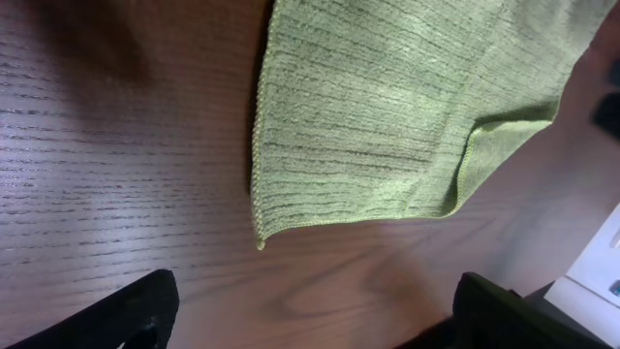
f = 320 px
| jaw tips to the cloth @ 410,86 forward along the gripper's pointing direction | 0.131 metres |
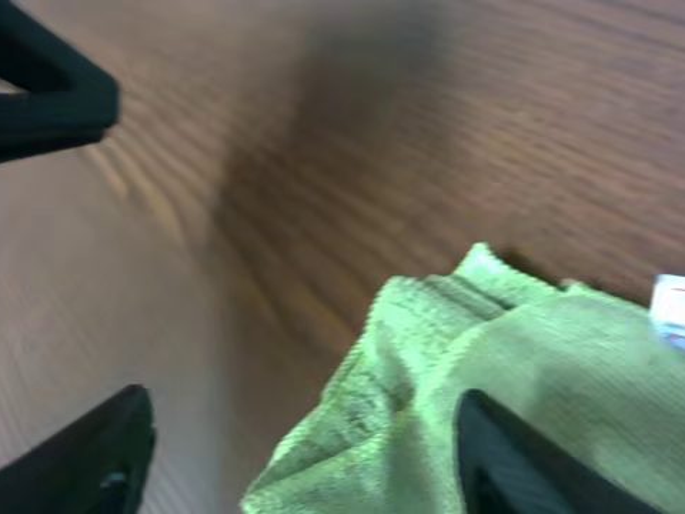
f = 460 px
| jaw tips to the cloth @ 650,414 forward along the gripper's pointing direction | 0.012 metres |
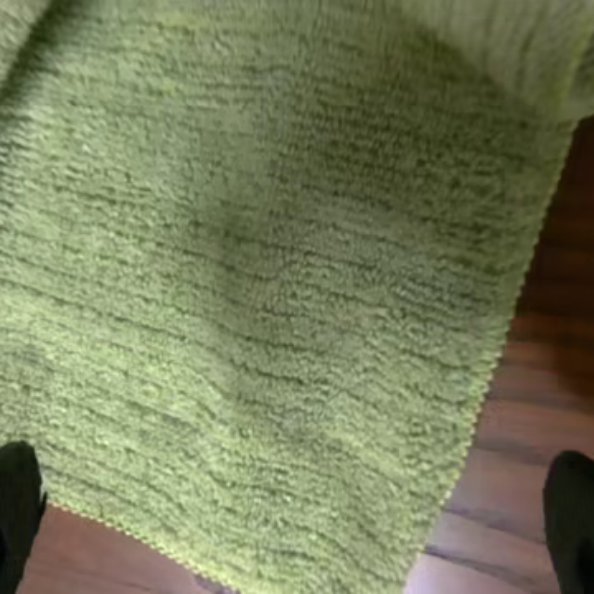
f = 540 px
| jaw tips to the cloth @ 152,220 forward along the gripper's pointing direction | 0.064 metres |
